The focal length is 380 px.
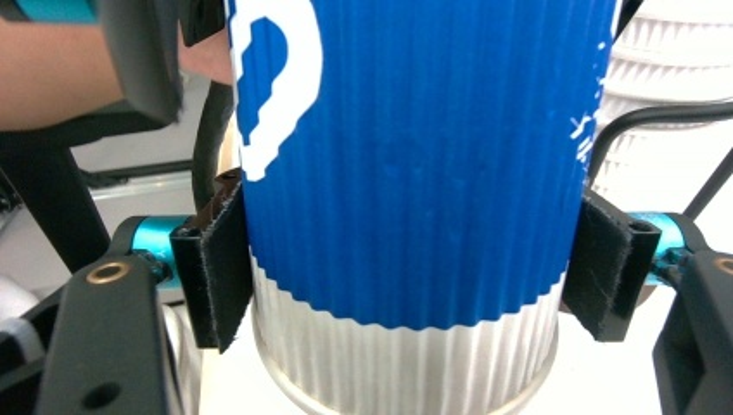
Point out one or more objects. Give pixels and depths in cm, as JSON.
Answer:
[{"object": "cup", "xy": [415, 173], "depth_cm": 5.8}]

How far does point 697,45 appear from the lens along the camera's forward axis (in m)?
0.13

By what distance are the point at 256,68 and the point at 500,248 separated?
5.1 centimetres

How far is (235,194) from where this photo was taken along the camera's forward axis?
8.9 cm

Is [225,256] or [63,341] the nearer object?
[63,341]

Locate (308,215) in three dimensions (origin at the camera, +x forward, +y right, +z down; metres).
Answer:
(0.066, -0.010, 0.001)

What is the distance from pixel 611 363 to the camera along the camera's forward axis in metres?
0.20

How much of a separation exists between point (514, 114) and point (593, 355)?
20.1 centimetres

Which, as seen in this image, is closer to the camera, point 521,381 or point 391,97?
point 391,97

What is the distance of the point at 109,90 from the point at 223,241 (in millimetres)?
279

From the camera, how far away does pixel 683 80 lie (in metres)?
0.14

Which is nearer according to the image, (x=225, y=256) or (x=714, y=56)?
(x=225, y=256)

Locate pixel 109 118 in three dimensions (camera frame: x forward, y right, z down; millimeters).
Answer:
(318, -219, -76)

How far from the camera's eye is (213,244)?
0.08m

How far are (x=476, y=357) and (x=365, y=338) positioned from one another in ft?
0.07

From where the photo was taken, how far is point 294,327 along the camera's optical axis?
0.252ft

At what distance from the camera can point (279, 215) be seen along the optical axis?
6.9cm

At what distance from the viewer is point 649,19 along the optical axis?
0.13m
